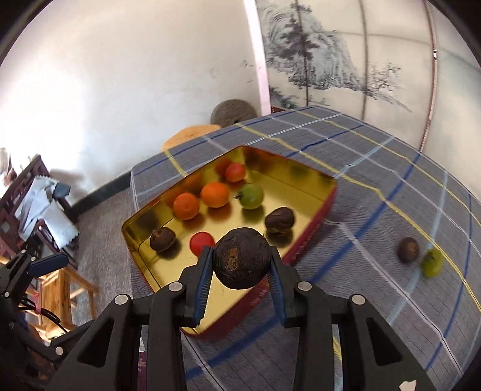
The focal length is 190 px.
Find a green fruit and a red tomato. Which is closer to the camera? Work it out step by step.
Green fruit: at (251, 194), depth: about 24.1 cm
Red tomato: at (201, 239), depth: about 20.2 cm
Compare the depths: 20.2 < 24.1
Closer: red tomato
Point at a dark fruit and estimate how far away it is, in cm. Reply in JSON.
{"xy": [241, 258], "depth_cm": 9.9}
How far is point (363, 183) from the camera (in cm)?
25.9
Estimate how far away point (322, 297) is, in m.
0.069
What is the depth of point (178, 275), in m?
0.201
